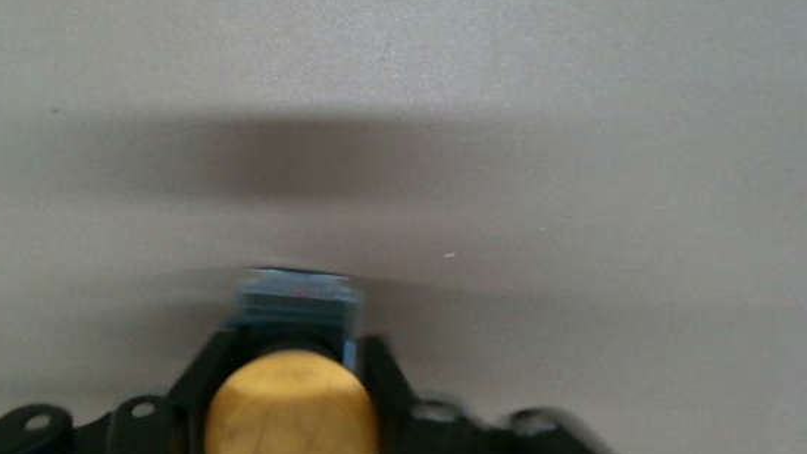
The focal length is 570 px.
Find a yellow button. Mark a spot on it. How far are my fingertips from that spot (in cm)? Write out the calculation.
Where the fingertips would meet: pixel (302, 366), depth: about 16.4 cm
Yellow button: pixel (293, 437), depth: about 11.4 cm
Ahead = object depth - fingertip depth = 11.4 - 16.4 = -5.0 cm
Right of the fingertips: about 0.1 cm
Down from the fingertips: about -0.4 cm
Straight-line distance = sqrt(ahead^2 + right^2 + down^2) = sqrt((-5.0)^2 + 0.1^2 + (-0.4)^2) = 5.0 cm
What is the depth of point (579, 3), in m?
0.188
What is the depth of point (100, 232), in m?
0.198
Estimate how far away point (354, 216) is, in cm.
19.7
